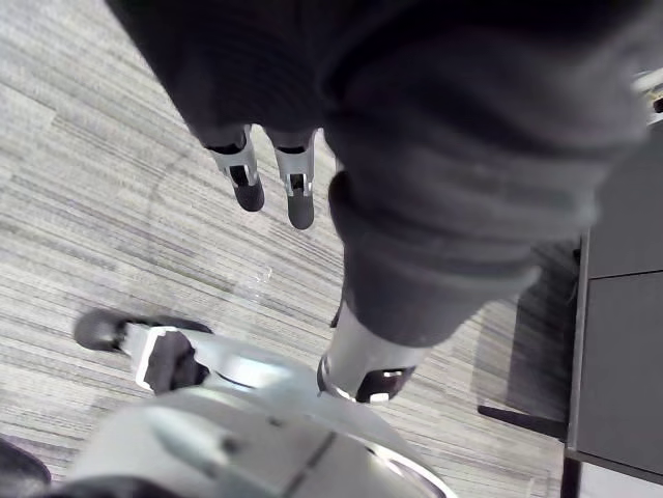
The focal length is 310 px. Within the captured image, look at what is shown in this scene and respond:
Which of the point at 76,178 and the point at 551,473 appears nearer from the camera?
the point at 76,178

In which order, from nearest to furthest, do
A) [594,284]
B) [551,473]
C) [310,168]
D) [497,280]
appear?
[497,280] → [310,168] → [594,284] → [551,473]

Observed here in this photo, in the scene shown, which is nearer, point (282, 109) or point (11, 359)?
point (282, 109)

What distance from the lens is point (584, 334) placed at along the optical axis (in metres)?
0.730

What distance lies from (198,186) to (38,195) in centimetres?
22.8

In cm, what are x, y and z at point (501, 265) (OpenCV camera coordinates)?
(3.2, 0.1, 6.1)

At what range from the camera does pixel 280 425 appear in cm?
10.4

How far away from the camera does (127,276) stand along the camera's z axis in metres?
0.518

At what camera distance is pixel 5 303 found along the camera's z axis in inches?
17.61

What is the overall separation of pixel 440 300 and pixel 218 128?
0.082m

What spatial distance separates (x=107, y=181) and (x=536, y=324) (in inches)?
48.16

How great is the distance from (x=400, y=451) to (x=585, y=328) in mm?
829

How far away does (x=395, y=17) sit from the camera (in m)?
0.039

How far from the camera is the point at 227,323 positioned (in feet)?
1.890

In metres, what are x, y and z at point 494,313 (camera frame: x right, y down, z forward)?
(0.467, 0.164, 0.944)

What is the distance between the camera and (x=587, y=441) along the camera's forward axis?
65.4 centimetres

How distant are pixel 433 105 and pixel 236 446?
93 mm

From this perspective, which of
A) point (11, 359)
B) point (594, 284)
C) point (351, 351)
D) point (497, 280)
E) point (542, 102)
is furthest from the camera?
point (594, 284)

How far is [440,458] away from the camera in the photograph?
767mm

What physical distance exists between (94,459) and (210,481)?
1.34 inches

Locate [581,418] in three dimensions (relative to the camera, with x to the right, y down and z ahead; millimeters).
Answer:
(524, 344, 675)

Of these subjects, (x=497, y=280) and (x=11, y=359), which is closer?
(x=497, y=280)

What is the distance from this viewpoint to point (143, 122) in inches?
21.77
